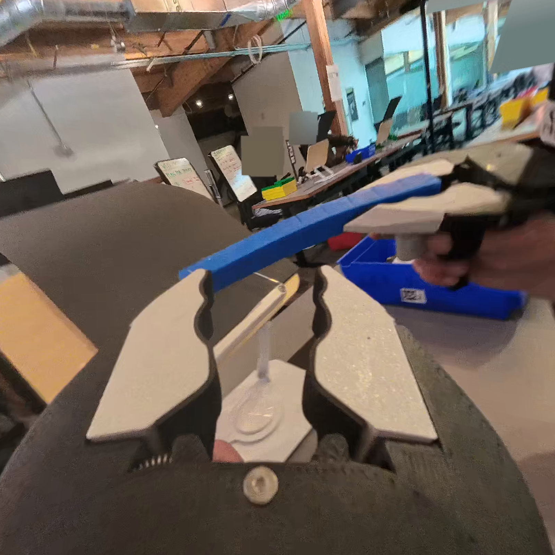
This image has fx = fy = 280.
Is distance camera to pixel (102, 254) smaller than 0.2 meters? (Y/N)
N
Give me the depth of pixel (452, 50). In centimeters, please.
530.1 centimeters
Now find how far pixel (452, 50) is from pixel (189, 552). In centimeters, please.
726.5 centimeters
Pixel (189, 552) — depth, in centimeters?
3.8 centimeters
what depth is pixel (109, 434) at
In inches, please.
2.2 inches
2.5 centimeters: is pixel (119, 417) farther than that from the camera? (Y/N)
Y
